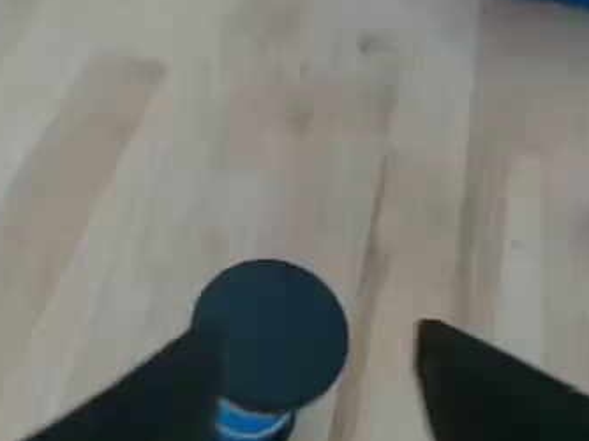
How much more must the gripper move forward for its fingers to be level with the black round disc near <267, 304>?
Around 5.1cm to go.

